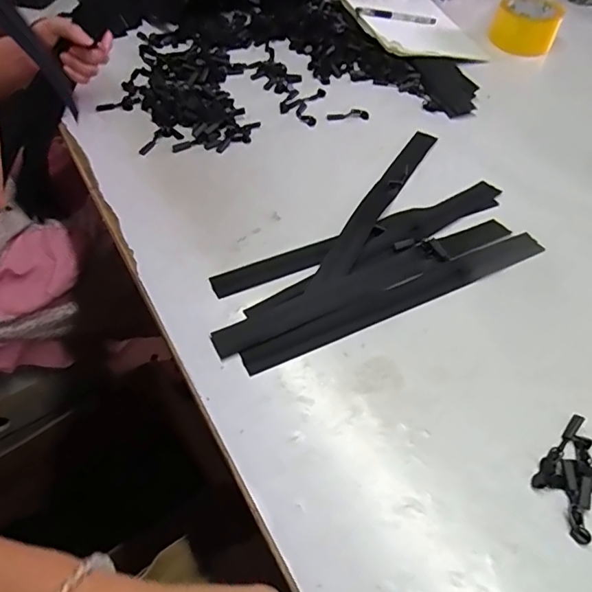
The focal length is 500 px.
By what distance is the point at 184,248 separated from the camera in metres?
0.540

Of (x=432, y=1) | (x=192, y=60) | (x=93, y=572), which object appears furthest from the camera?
(x=432, y=1)

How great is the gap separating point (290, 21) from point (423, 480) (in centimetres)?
73.2

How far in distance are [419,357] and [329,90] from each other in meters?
0.454

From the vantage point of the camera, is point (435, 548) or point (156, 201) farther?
point (156, 201)

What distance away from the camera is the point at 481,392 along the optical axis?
45.1 cm

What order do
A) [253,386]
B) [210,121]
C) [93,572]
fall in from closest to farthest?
[93,572] → [253,386] → [210,121]

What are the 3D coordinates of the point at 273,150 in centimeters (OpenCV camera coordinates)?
(-2.9, -18.9, 65.5)

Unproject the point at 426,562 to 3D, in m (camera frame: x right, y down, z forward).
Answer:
(0.094, 0.193, 0.365)

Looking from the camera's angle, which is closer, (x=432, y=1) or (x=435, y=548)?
(x=435, y=548)

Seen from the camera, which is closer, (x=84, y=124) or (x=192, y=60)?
(x=84, y=124)

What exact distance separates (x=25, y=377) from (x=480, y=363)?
651 millimetres

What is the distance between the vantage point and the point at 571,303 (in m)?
0.511

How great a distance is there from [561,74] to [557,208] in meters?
0.360

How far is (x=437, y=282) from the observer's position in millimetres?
524

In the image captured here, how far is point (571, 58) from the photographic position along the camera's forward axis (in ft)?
2.803

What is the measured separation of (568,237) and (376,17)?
0.497m

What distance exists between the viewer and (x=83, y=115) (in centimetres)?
67.9

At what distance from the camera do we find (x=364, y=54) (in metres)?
0.784

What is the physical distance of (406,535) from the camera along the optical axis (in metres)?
0.375

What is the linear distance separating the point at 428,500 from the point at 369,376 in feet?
0.372

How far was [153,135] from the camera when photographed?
25.90 inches

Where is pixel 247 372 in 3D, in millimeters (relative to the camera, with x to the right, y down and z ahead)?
(-44, 69, 456)
